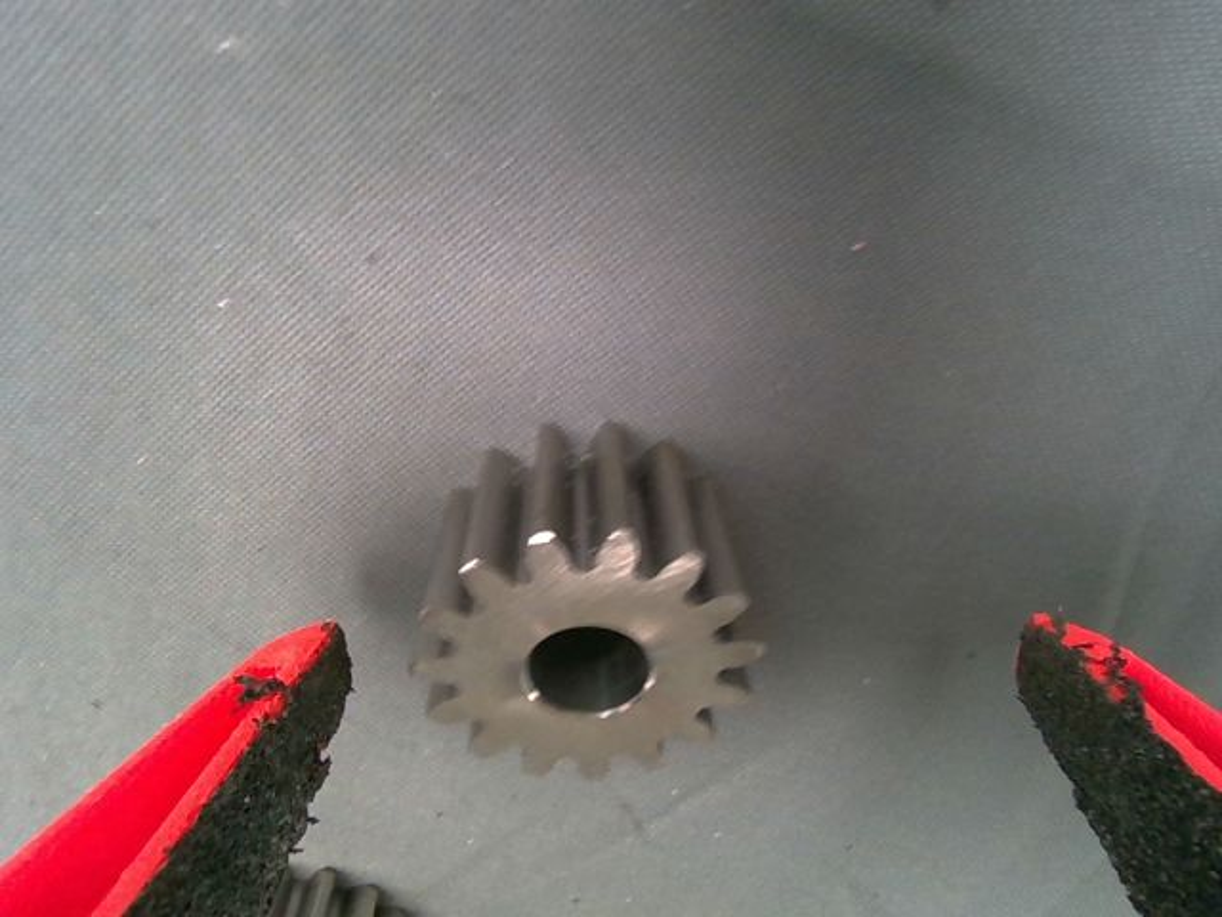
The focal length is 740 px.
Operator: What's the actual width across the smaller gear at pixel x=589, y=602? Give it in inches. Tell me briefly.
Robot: The span of the smaller gear at pixel x=589, y=602 from edge to edge is 1.5 inches.
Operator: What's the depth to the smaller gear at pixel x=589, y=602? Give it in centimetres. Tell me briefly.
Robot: The depth of the smaller gear at pixel x=589, y=602 is 8.2 centimetres.
